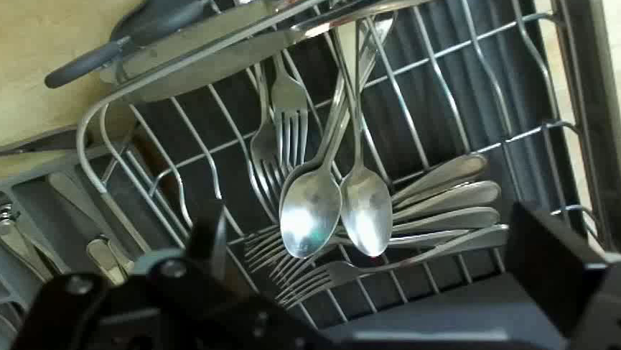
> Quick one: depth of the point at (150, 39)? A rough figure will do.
0.35 m
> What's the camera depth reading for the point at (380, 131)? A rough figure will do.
0.41 m
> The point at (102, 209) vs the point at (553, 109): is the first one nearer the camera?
no
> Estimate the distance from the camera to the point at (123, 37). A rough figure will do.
0.38 m
